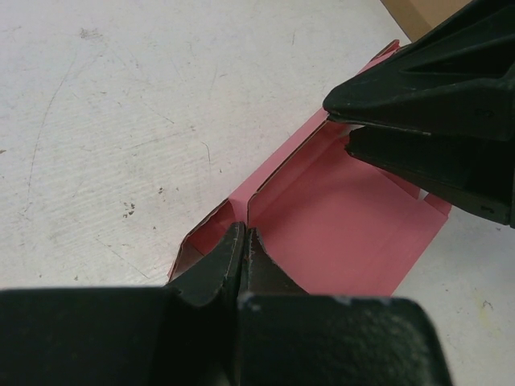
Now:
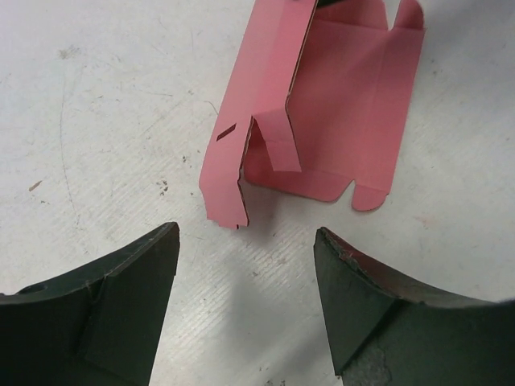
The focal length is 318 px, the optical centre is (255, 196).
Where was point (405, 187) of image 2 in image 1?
hidden
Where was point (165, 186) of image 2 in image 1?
[131, 209]
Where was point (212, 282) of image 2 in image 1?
hidden
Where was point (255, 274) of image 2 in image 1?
hidden
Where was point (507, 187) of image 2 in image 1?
hidden
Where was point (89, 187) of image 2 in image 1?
[54, 179]
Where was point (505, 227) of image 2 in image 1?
hidden
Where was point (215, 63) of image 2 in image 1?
[226, 110]
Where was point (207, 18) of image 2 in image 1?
[235, 64]
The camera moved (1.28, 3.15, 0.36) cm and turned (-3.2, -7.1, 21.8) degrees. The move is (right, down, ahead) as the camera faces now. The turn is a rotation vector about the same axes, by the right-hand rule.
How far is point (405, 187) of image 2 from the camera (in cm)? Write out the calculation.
Match in image 1: hidden, so can't triangulate
Depth by eye ≈ 20.3 cm
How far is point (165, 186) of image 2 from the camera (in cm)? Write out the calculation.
Match in image 1: (131, 209)
Lens distortion: small
Without the rotation = (131, 209) rotated by (3.2, 7.1, -21.8) degrees = (184, 227)
Shift in y = 227 - 186 = 41 px
Pixels from centre = 227 - 196 = 31 px
Depth = (focal length × move down - pixels from centre × move ahead) / shift = (318 × 3.15 - 31 × 0.36) / 41 = (1001.7 - 11.16) / 41 = 990.54 / 41 = 24.2 cm
